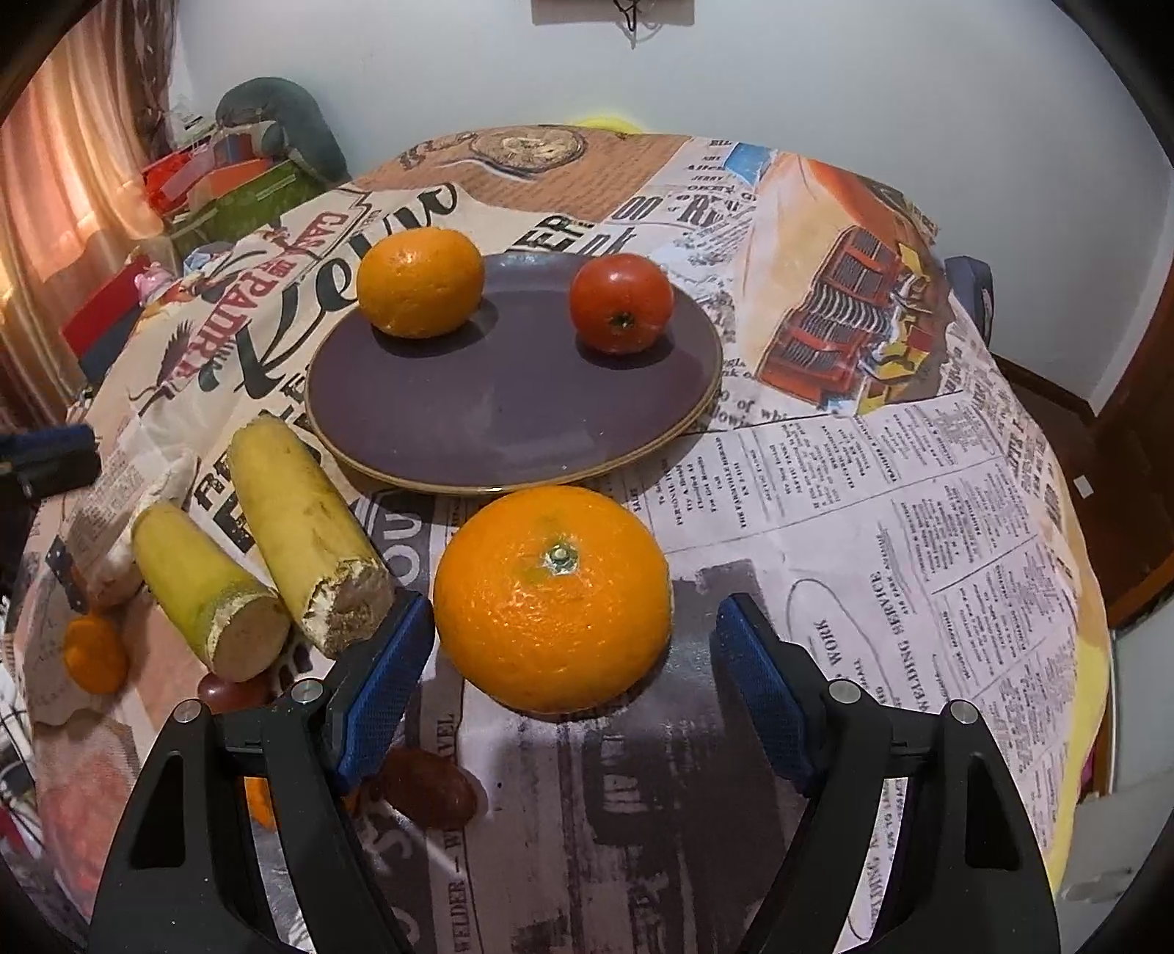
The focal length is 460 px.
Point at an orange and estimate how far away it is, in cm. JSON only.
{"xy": [552, 601], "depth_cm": 9.8}
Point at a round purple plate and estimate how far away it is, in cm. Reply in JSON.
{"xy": [495, 405], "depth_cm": 19.0}
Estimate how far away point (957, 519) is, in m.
0.144
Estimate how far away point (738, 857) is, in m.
0.088
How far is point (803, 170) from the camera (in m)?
0.341
